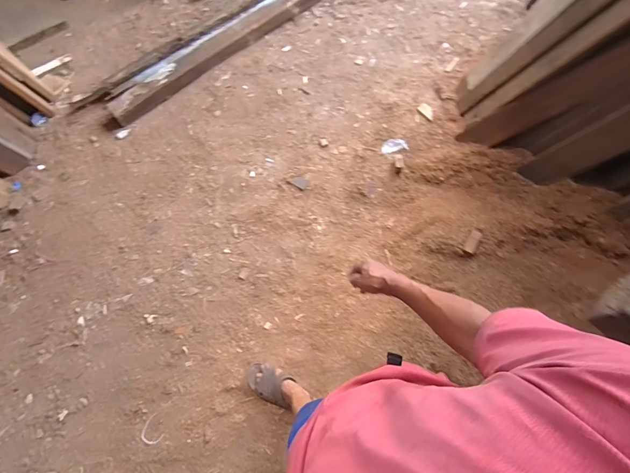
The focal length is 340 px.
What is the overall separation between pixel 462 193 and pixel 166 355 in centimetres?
151.4

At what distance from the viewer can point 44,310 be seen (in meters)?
1.433

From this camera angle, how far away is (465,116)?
1.760m

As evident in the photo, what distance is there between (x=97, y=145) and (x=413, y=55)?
179.7cm

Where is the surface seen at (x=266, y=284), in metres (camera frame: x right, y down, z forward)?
(-0.212, 0.212, 1.494)

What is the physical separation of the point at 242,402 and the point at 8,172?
1579 mm

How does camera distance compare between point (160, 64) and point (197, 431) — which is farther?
point (160, 64)

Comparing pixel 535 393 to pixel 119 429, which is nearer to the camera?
pixel 535 393

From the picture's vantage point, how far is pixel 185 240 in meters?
1.554

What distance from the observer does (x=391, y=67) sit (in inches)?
77.20

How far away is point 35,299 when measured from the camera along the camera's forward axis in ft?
4.736

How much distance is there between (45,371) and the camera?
1364 mm

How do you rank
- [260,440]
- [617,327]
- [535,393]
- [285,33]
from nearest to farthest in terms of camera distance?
1. [535,393]
2. [617,327]
3. [260,440]
4. [285,33]

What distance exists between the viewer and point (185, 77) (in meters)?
1.843

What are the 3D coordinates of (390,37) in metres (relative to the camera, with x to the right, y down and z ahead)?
(0.453, -1.195, 2.037)

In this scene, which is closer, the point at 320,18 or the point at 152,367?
the point at 152,367

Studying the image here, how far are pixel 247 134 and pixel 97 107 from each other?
80.6 cm

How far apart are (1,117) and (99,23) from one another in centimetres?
94.6

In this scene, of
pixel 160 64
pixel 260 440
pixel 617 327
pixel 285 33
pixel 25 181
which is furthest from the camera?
pixel 285 33

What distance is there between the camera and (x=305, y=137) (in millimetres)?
1763

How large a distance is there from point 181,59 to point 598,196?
6.851 ft

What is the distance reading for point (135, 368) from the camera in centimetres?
136.3

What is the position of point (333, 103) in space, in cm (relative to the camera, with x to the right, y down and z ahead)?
(10.2, -72.9, 186.1)
